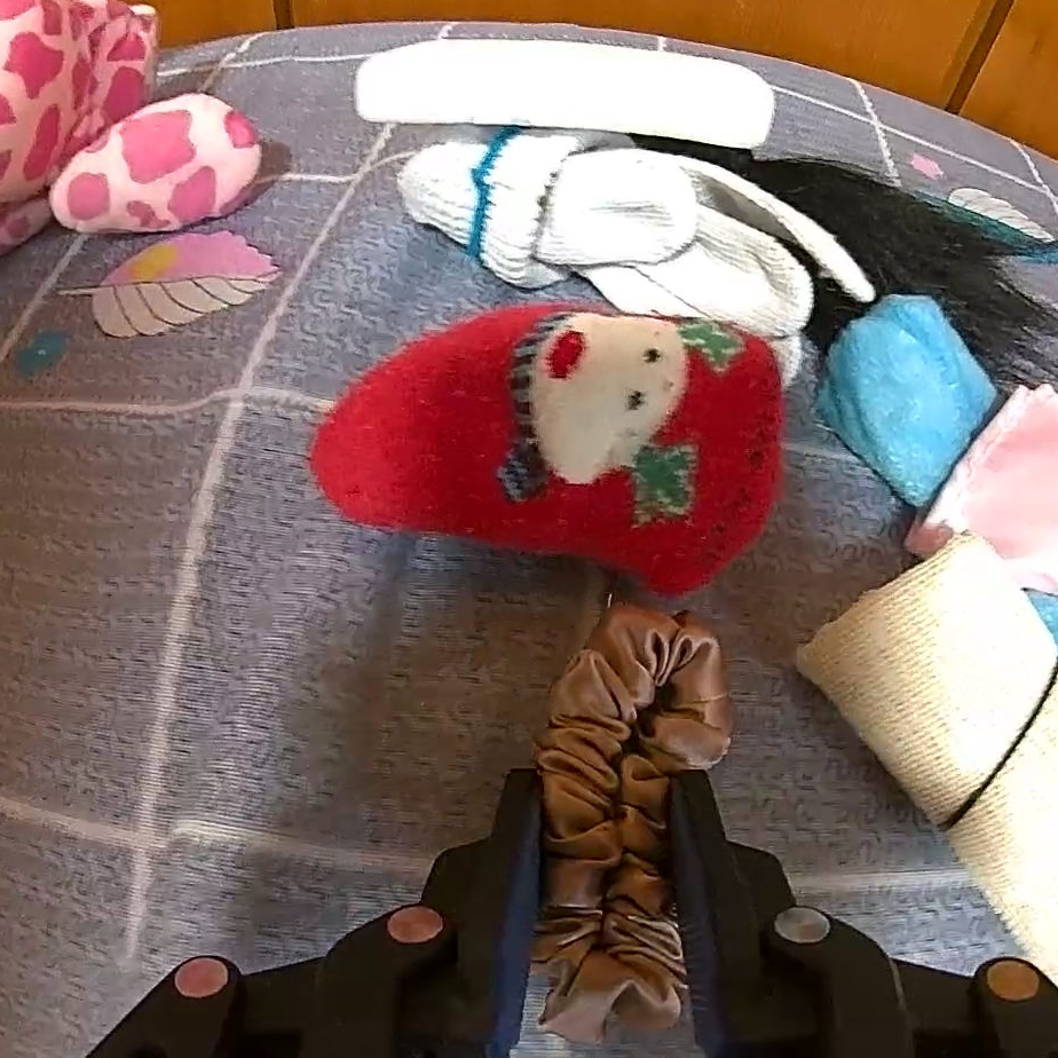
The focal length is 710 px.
[request] If the photo is trimmed a little at a time from the bottom, which of the brown satin scrunchie or the red plush sock @ 623,441 gets cut off first?
A: the brown satin scrunchie
B: the red plush sock
[reply] A
[request] If y grows downward from the top of the photo, does the red plush sock @ 623,441 have a bigger y than the brown satin scrunchie?
A: no
B: yes
[reply] A
